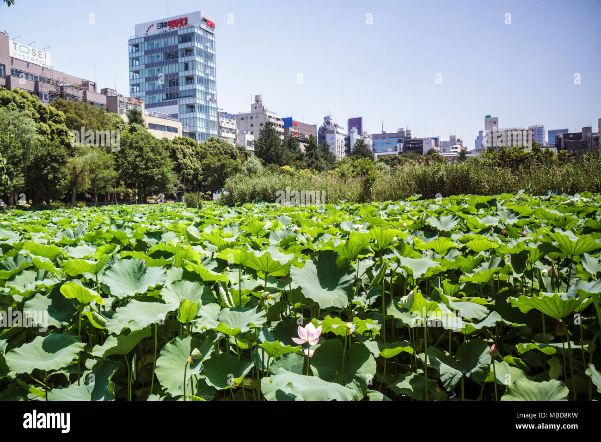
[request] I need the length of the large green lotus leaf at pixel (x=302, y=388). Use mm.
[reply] 544 mm.
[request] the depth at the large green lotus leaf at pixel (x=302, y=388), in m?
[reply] 2.461 m.
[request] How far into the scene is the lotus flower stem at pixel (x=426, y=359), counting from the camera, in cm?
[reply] 255.8 cm.
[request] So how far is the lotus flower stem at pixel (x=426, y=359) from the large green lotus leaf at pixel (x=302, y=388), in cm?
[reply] 77.2 cm.
